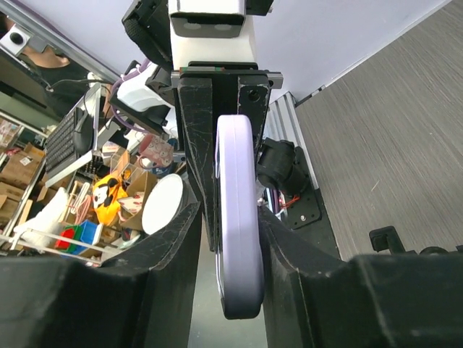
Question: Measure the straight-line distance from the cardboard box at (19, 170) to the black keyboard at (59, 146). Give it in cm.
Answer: Approx. 321.3 centimeters

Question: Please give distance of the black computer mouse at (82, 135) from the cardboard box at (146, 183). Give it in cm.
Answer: Approx. 194.2 centimeters

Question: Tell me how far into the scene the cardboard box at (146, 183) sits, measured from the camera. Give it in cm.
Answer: Approx. 255.6 centimeters

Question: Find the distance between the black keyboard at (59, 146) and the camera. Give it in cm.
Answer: Approx. 80.6 centimeters

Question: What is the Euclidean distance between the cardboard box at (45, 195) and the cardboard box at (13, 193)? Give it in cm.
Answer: Approx. 31.2 centimeters

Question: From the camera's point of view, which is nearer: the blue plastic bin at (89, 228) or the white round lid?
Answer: The white round lid

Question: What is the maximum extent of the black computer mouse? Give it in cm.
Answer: Approx. 10.6 centimeters

